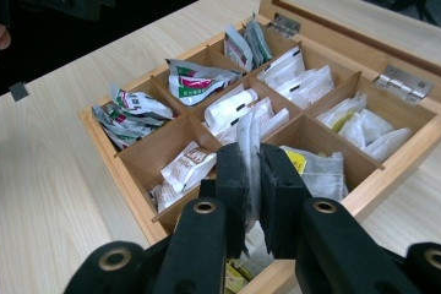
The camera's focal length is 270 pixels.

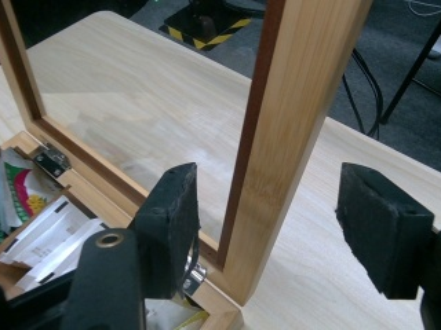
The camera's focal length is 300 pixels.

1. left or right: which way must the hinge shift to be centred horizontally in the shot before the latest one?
left
